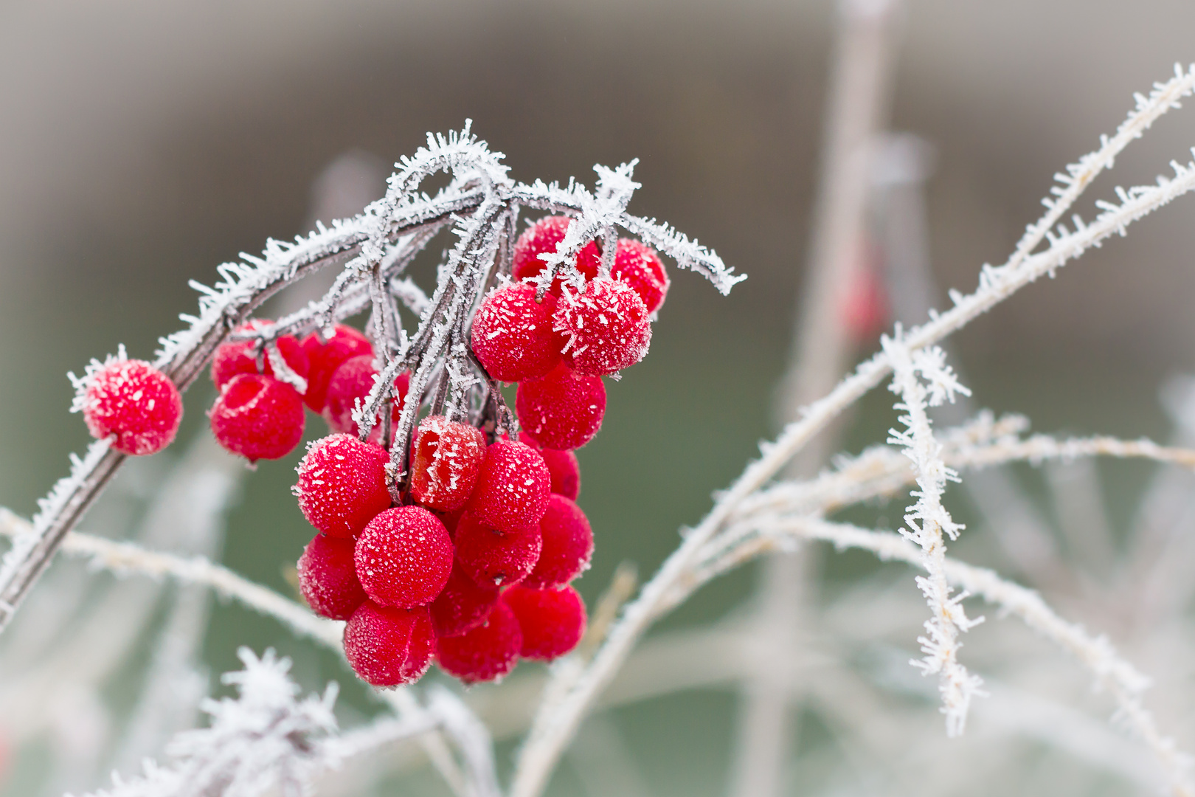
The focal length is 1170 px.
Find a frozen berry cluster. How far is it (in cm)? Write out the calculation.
Position in the image: (443, 552)
Edges: (307, 519), (575, 576)
Size in the image = √((575 - 307)² + (576 - 519)²) = 274 px
Actual size ≈ 2.6 cm
Distance from the camera = focal length × actual size / size in the image = 1170 × 2.6 / 274 = 11.1 cm
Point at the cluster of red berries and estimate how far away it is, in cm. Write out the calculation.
Position in the image: (456, 489)
Edges: (94, 432), (595, 432)
Size in the image = 595 - 94 = 501 px
Actual size ≈ 4.8 cm
Distance from the camera = focal length × actual size / size in the image = 1170 × 4.8 / 501 = 11.2 cm
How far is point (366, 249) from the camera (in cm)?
10.5
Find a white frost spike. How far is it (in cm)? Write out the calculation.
Position in the image: (931, 522)
Edges: (899, 332), (956, 733)
Size in the image = √((956 - 899)² + (733 - 332)²) = 405 px
Actual size ≈ 3.7 cm
Distance from the camera = focal length × actual size / size in the image = 1170 × 3.7 / 405 = 10.7 cm
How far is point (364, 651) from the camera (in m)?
0.108
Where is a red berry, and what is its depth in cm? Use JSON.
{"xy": [342, 484], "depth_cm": 10.8}
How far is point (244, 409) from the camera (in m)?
0.119
